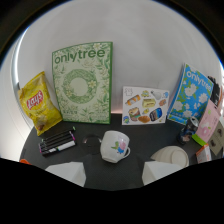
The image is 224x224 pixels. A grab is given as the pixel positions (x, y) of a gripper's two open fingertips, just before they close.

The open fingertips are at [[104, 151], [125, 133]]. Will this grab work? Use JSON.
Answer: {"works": false, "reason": "slips"}

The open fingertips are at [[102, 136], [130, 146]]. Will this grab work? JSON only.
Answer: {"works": true}

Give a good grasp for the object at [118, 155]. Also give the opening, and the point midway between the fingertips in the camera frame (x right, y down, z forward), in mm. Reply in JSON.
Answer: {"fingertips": [[97, 143], [130, 152]], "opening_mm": 90, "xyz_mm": [3, 91, 212]}

